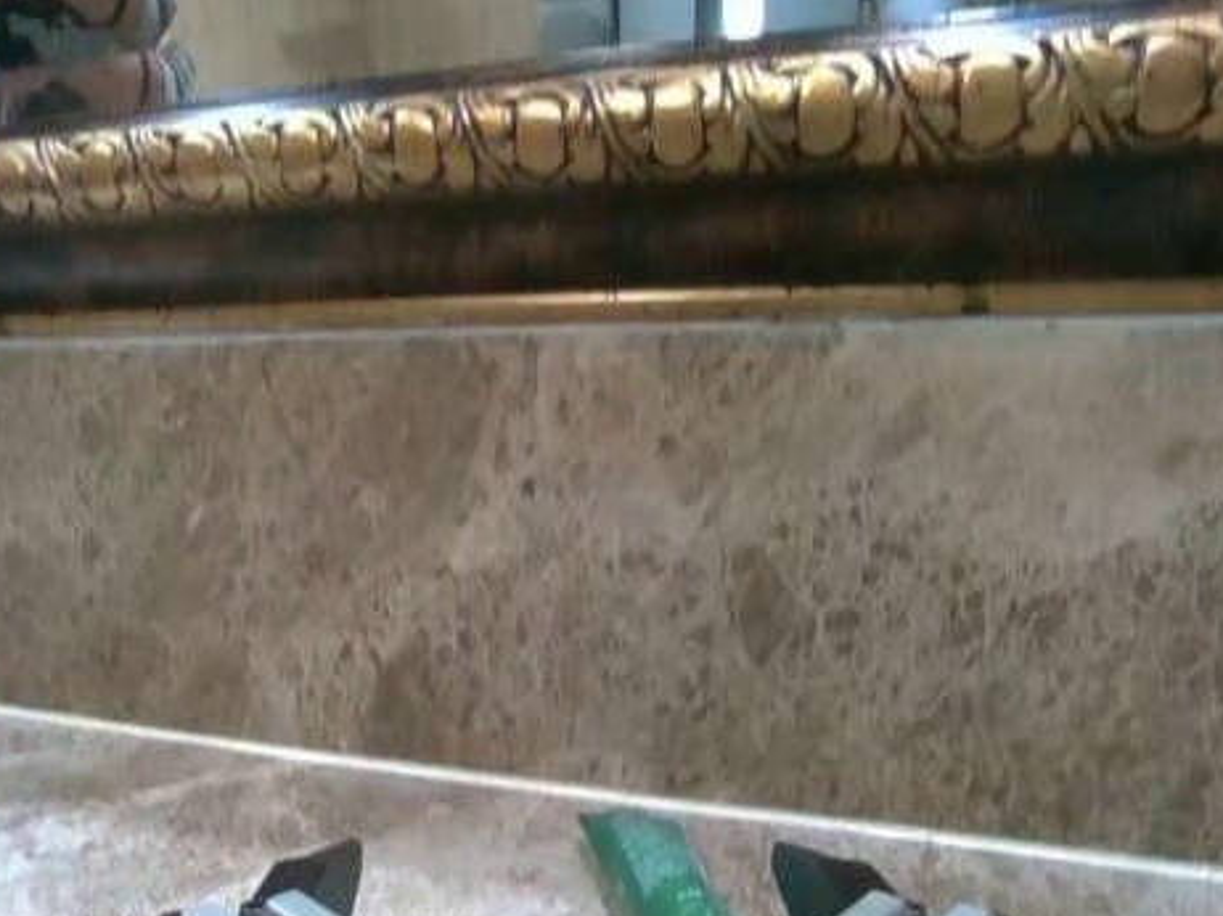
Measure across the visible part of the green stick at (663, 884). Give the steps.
True size ≈ 2.9 cm
Endpoints: (612, 910), (702, 865)
Size in the image = √((702 − 612)² + (910 − 865)²) = 101 px
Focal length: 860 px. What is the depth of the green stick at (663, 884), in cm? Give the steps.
Depth = focal length × true size / size in the image = 860 × 2.9 / 101 = 24.7 cm
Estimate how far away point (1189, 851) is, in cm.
25.6
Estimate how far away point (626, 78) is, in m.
0.243
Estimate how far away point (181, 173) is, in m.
0.285
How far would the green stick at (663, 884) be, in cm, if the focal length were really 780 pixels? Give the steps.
Depth = focal length × true size / size in the image = 780 × 2.9 / 101 = 22.4 cm
